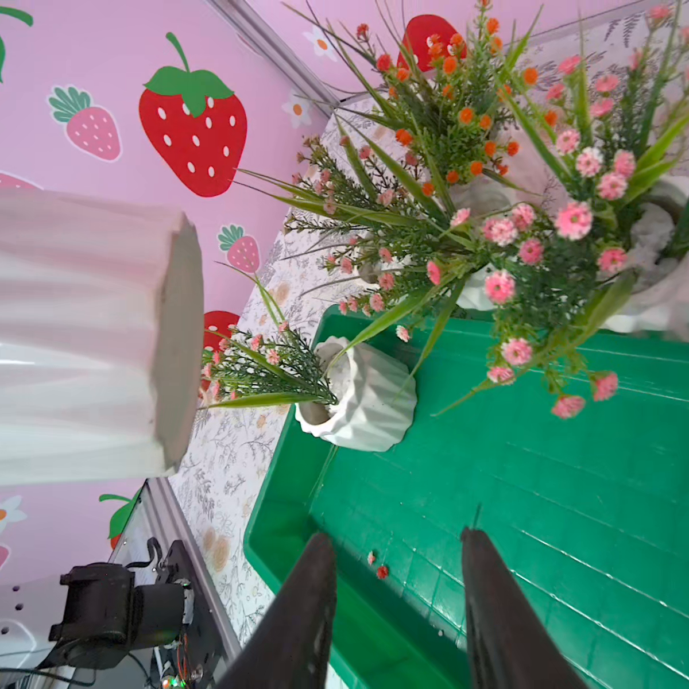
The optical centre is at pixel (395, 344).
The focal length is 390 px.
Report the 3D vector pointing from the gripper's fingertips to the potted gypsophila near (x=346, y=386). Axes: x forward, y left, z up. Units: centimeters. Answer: (25.6, 4.5, 1.0)
